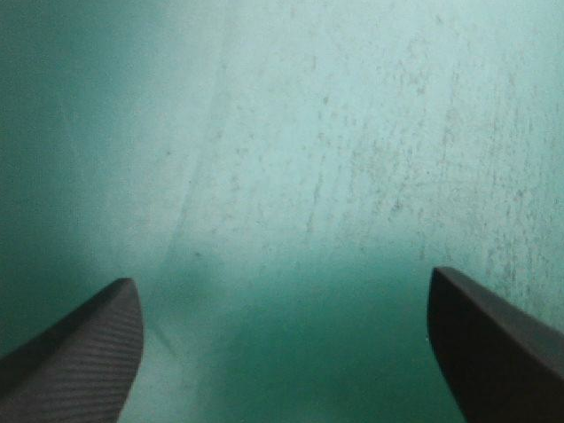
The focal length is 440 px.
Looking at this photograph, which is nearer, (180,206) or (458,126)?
(180,206)

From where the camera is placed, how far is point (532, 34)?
34.1cm

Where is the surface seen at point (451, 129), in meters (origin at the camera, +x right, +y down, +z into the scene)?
(0.115, -0.056, 0.298)

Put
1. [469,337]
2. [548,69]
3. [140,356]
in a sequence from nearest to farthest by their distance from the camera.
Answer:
[469,337] → [140,356] → [548,69]

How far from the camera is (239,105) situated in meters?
0.231

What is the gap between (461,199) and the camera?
0.977 feet

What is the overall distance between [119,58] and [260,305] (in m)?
0.141

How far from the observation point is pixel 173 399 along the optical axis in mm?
210

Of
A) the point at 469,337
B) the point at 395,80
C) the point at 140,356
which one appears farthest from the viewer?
the point at 395,80

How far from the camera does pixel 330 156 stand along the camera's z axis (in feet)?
0.837

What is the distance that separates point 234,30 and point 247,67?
0.068 ft

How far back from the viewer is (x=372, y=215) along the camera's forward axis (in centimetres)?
26.6

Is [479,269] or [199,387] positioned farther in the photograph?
[479,269]

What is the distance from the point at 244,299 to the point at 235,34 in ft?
0.462

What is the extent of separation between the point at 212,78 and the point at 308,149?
6.5 centimetres

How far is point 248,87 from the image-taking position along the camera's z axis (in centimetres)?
23.4

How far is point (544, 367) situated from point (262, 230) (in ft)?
0.556

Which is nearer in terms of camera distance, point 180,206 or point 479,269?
point 180,206

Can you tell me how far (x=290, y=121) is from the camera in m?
0.244

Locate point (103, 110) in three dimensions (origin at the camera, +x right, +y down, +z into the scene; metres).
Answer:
(-0.083, -0.047, 0.203)

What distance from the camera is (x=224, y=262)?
0.735ft

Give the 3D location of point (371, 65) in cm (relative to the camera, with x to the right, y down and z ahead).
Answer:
(5.6, -9.2, 27.2)

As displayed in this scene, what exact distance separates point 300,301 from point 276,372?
0.124 ft
